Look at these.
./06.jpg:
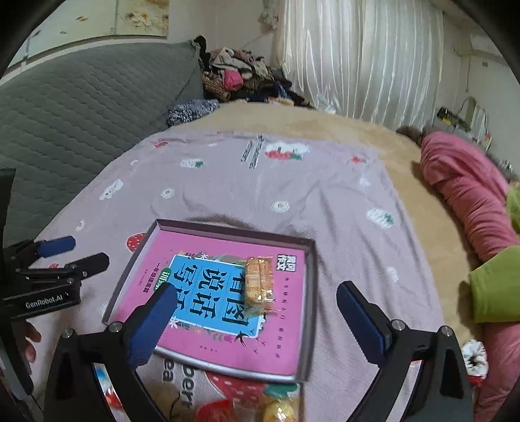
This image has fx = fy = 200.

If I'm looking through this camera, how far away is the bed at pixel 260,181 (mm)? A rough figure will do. 483
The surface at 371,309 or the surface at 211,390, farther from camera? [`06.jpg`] surface at 211,390
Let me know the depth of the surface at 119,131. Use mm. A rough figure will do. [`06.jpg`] 655
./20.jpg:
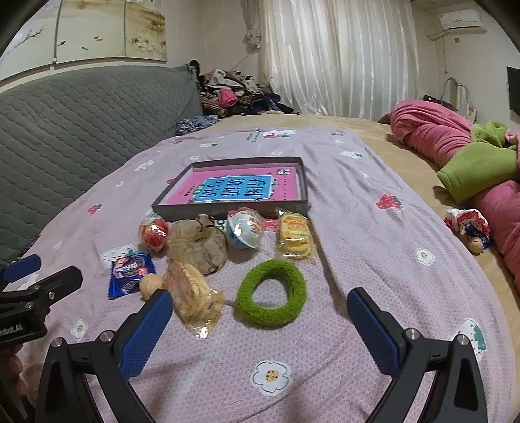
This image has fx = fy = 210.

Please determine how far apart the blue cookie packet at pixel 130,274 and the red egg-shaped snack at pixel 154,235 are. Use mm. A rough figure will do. 68
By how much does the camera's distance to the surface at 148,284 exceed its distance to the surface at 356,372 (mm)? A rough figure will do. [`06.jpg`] 99
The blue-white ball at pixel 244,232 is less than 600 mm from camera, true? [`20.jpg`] yes
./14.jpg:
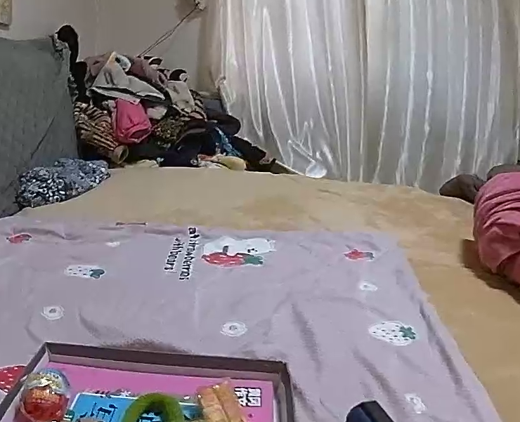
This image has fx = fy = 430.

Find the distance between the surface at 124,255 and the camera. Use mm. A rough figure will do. 799
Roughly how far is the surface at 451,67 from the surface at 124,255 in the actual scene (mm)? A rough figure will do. 2636
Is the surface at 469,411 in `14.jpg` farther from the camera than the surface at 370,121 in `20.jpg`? no
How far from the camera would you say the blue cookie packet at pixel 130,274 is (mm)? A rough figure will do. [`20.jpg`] 235
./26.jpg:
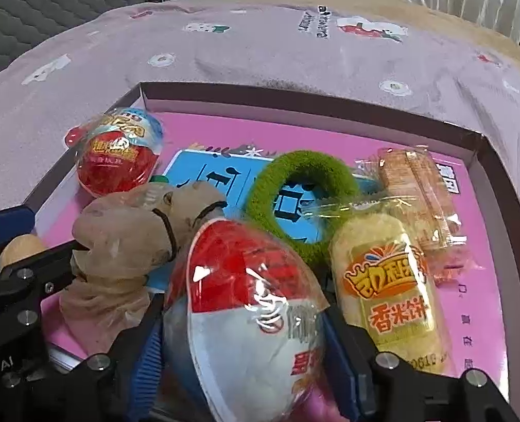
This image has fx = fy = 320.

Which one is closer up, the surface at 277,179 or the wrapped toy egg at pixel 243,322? wrapped toy egg at pixel 243,322
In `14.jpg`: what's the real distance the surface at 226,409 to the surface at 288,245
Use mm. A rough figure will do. 542
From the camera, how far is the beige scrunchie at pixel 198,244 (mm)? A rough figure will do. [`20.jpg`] 262
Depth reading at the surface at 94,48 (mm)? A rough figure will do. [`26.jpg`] 412
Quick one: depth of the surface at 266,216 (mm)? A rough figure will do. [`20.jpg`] 362
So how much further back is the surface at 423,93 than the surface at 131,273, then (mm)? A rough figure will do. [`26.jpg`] 174
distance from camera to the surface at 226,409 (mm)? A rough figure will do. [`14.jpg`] 400
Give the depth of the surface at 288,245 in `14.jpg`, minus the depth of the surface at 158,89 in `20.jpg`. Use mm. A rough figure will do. -183
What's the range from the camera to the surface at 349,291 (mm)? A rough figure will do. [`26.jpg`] 119
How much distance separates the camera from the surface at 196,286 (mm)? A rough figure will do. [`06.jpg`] 296
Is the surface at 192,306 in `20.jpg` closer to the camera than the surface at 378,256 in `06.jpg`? yes
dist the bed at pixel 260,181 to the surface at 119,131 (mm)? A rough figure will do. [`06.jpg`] 723
